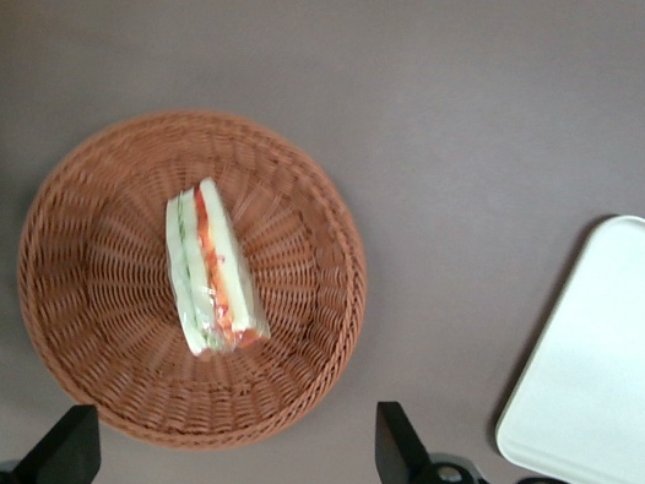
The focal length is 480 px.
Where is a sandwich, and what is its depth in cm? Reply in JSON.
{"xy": [217, 302], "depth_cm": 34.2}
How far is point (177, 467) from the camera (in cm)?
48.8
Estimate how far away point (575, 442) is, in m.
0.476
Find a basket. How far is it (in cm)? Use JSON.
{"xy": [97, 305], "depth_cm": 44.8}
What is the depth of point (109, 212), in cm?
43.0
